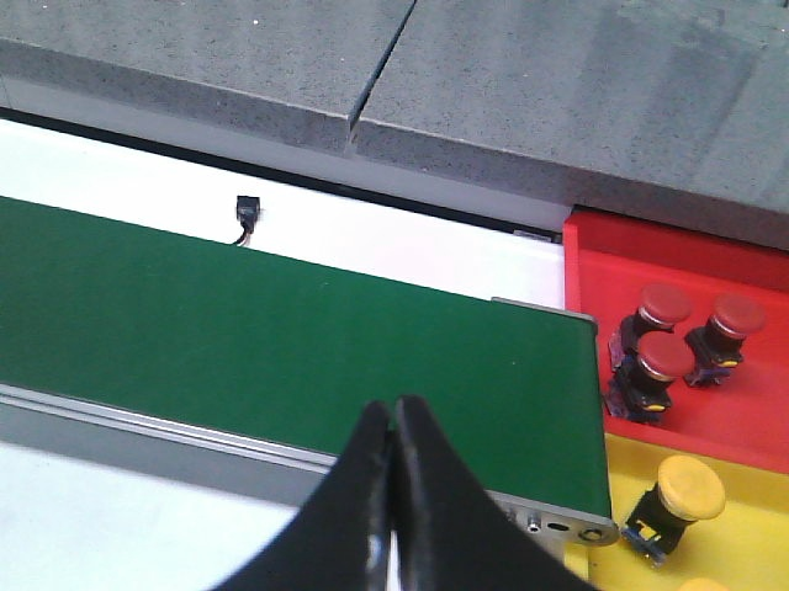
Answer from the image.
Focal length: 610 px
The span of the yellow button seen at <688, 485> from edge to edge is 3.6 centimetres.
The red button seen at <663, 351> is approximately 3.6 centimetres in width.
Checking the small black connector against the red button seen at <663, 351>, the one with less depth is the red button.
